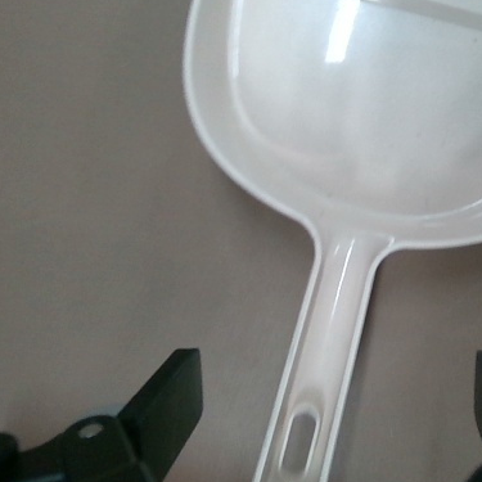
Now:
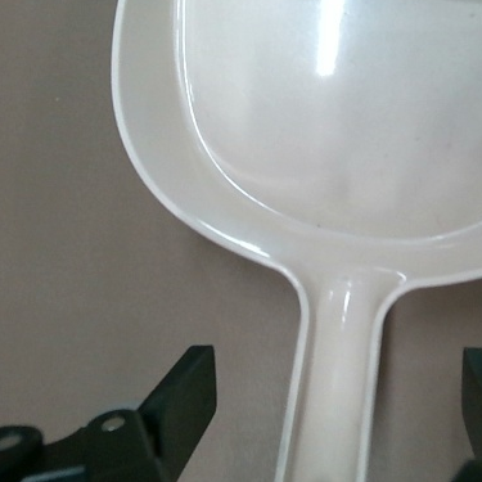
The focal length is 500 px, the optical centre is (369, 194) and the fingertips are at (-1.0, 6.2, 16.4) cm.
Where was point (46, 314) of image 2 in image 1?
[97, 240]
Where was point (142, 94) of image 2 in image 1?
[204, 71]
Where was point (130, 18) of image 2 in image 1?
[203, 9]
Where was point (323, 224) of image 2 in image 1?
[333, 195]
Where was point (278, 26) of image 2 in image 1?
[316, 27]
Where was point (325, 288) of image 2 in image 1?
[333, 243]
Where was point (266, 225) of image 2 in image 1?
[289, 190]
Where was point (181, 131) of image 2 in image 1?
[230, 105]
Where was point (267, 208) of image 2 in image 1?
[291, 177]
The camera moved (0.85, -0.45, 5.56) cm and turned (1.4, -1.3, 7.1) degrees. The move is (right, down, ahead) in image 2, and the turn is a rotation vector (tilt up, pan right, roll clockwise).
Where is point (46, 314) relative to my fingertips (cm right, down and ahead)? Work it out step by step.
Match in image 1: (97, 240)
Lens distortion: small
Corrected for the turn = (97, 240) rotated by (-1.4, 1.3, -7.1) degrees = (119, 284)
Parallax in x = 119 - 46 = 73 px
Pixels from centre = 119 - 369 = -250 px
Depth = (focal length * move right - pixels from centre * move ahead) / parallax = (500 * 0.85 - (-250) * 5.56) / 73 = (425 - (-1390)) / 73 = 1815 / 73 = 24.9 cm
Right of the camera = (x - centre x) * depth / focal length = (46 - 369) * 24.9 / 500 = -16.1 cm
Down from the camera = (y - centre y) * depth / focal length = (314 - 194) * 24.9 / 500 = 6.0 cm
Offset = (right, down, depth) - fingertips = (-16.1, 6.0, 24.9) - (-1.0, 6.2, 16.4) = (-15.1, -0.2, 8.5) cm
Between the fingers? no
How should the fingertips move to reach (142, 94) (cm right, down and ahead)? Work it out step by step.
Match in image 1: (204, 71)
Lens distortion: small
Corrected for the turn = (204, 71) rotated by (-1.4, 1.3, -7.1) degrees = (204, 105)
Parallax in x = 204 - 142 = 62 px
Pixels from centre = 204 - 369 = -165 px
Depth = (focal length * move right - pixels from centre * move ahead) / parallax = (500 * 0.85 - (-165) * 5.56) / 62 = (425 - (-917.4)) / 62 = 1342.4 / 62 = 21.7 cm
Right of the camera = (x - centre x) * depth / focal length = (142 - 369) * 21.7 / 500 = -9.9 cm
Down from the camera = (y - centre y) * depth / focal length = (94 - 194) * 21.7 / 500 = -4.3 cm
Offset = (right, down, depth) - fingertips = (-9.9, -4.3, 21.7) - (-1.0, 6.2, 16.4) = (-8.9, -10.5, 5.3) cm
Between the fingers? no
